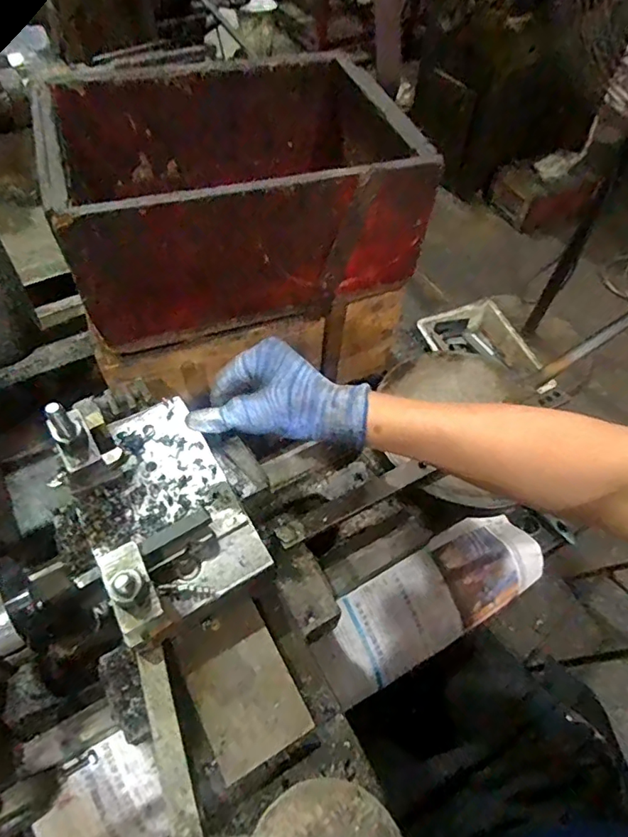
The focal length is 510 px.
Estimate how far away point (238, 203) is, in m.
0.470
